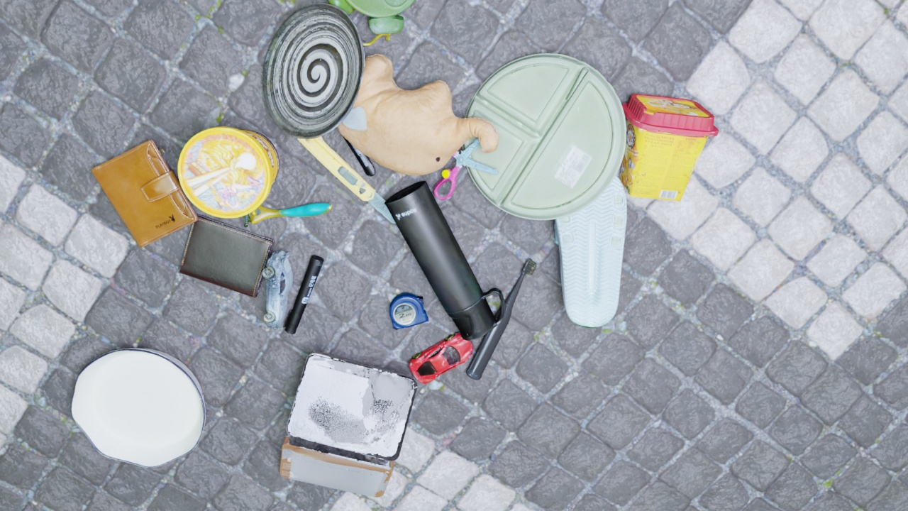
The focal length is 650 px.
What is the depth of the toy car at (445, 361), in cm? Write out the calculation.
Edge pixels: (412, 374), (470, 341)
Actual size parallel to the image plane ~ 10.6 cm
Size in pixels = sqrt((470 - 412)**2 + (374 - 341)**2) = 67 px
Depth = focal length * actual size / size in pixels = 650 * 10.6 / 67 = 102.8 cm
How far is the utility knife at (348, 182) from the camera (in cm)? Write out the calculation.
Edge pixels: (308, 138), (394, 222)
Actual size parallel to the image plane ~ 17.6 cm
Size in pixels = sqrt((394 - 308)**2 + (222 - 138)**2) = 120 px
Depth = focal length * actual size / size in pixels = 650 * 17.6 / 120 = 95.3 cm
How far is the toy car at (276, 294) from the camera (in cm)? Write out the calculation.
Edge pixels: (277, 250), (278, 329)
Actual size parallel to the image plane ~ 11.7 cm
Size in pixels = sqrt((278 - 277)**2 + (329 - 250)**2) = 79 px
Depth = focal length * actual size / size in pixels = 650 * 11.7 / 79 = 96.3 cm
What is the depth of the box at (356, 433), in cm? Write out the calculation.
Edge pixels: (362, 365), (331, 488)
Actual size parallel to the image plane ~ 19.9 cm
Size in pixels = sqrt((362 - 331)**2 + (488 - 365)**2) = 127 px
Depth = focal length * actual size / size in pixels = 650 * 19.9 / 127 = 101.9 cm
